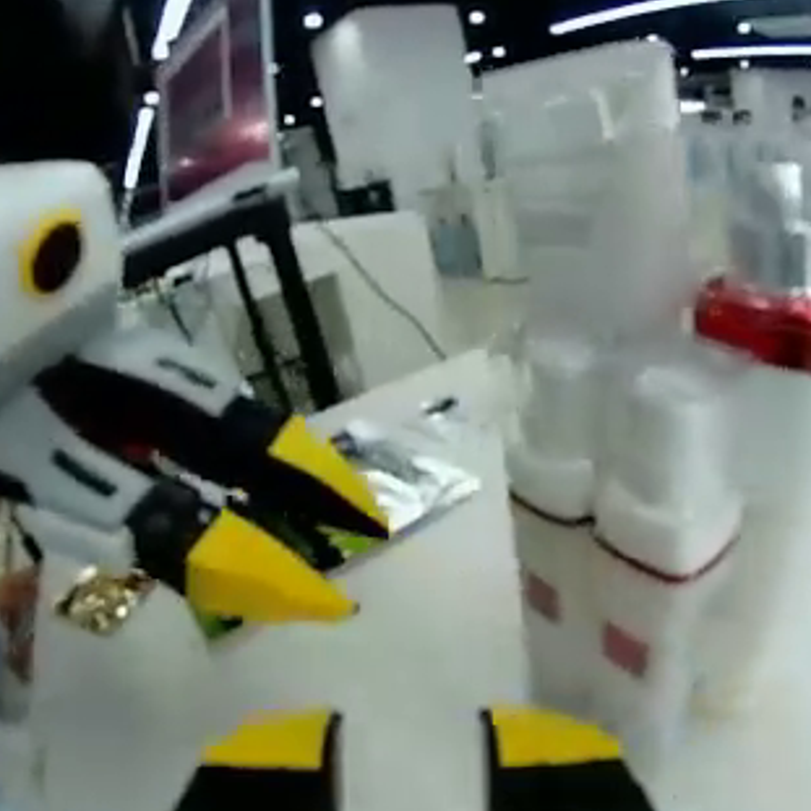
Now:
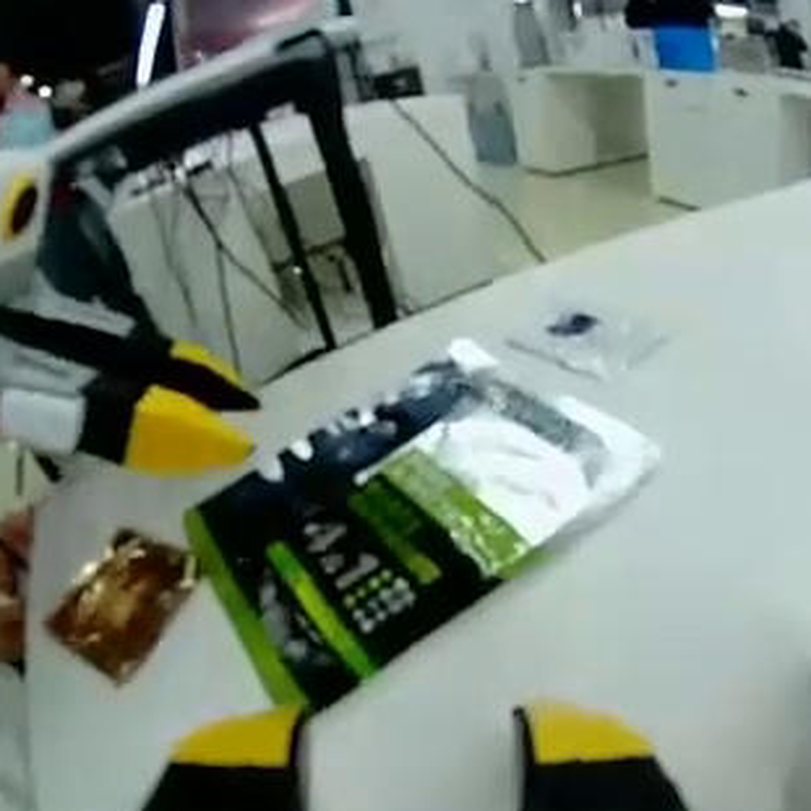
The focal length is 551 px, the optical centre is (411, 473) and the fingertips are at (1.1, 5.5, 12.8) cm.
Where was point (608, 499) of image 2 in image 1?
[430, 511]
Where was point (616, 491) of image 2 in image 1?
[437, 507]
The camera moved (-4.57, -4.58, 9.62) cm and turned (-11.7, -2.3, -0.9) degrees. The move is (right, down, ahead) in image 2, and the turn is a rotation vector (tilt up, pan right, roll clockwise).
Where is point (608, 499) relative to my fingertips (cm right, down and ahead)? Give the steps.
Same point in image 1: (430, 511)
Lens distortion: small
Corrected for the turn = (430, 511) rotated by (11.7, 2.3, 0.9) degrees = (453, 398)
Parallax in x = 453 - 608 = -155 px
Pixels from centre = 453 - 411 = 42 px
Depth = (focal length * move right - pixels from centre * move ahead) / parallax = (551 * (-4.57) - 42 * 9.62) / (-155) = (-2518.07 - 404.04) / (-155) = -2922.11 / (-155) = 18.9 cm
Right of the camera: about 7.1 cm
Down from the camera: about 0.9 cm
Offset = (right, down, depth) - fingertips = (7.1, 0.9, 18.9) - (1.1, 5.5, 12.8) = (6.0, -4.6, 6.1) cm
Between the fingers? no
